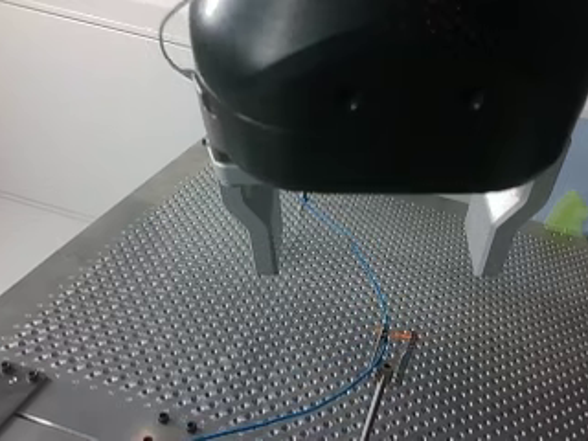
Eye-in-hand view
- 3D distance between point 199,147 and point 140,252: 36.5 cm
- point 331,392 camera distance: 62.1 cm
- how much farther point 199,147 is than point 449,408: 48.7 cm
